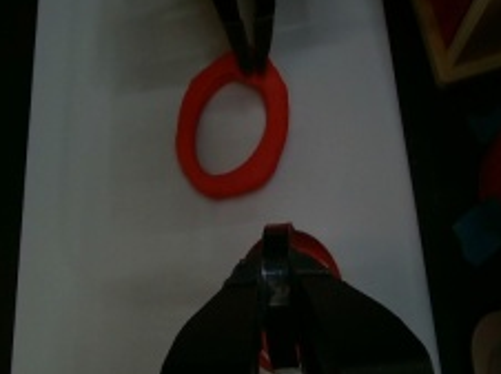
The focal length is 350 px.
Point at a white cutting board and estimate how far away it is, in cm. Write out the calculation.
Pixel: (118, 253)
Edges: (23, 225), (415, 225)
Size in the image = 415 - 23 = 392 px
Physical size: about 25.7 cm
Depth = focal length * physical size / size in the image = 350 * 25.7 / 392 = 22.9 cm
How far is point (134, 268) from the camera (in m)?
0.221
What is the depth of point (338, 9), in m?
0.245
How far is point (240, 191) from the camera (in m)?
0.219
